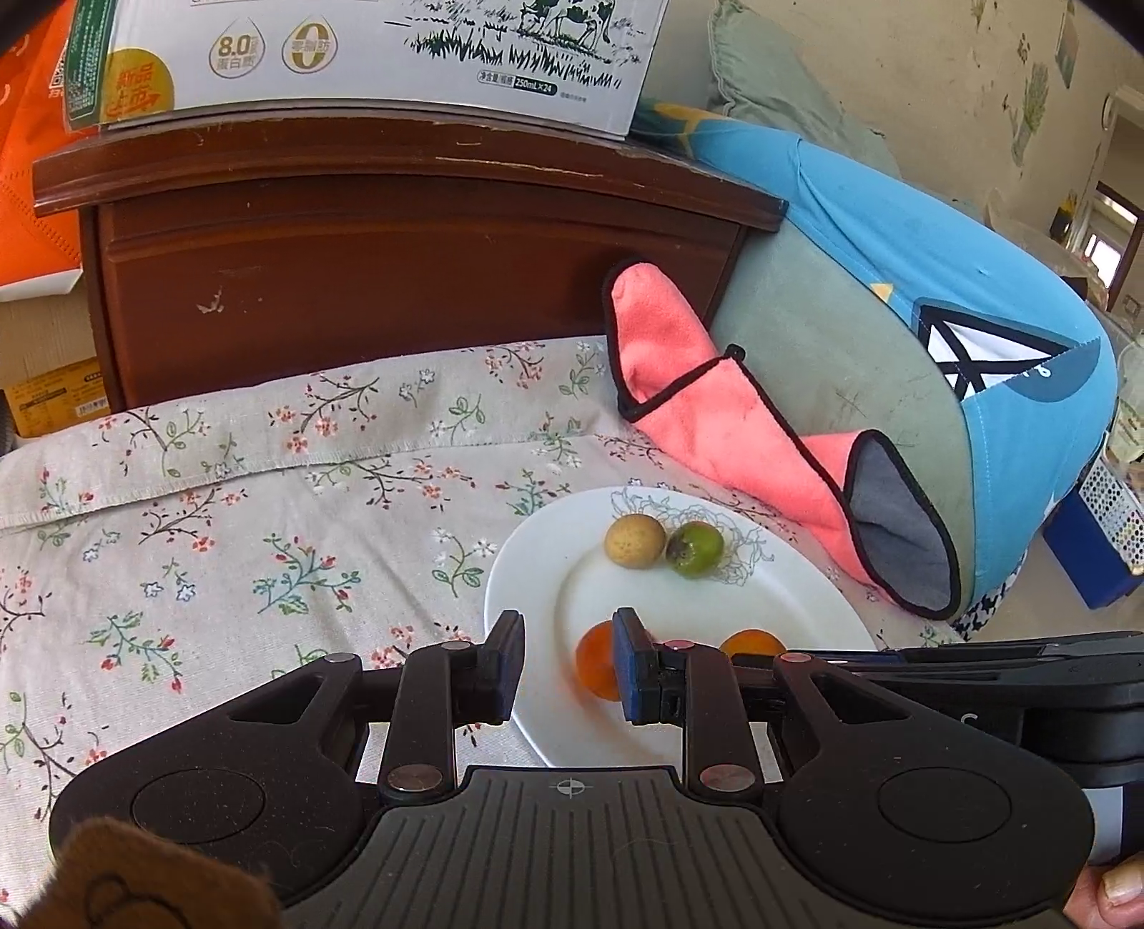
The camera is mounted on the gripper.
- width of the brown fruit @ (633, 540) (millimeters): 29
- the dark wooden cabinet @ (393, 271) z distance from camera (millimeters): 264
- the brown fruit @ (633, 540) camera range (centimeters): 24.8
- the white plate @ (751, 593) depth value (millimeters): 273
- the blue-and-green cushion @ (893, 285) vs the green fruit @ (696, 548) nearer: green fruit
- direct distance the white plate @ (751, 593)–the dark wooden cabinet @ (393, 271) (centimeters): 26.2
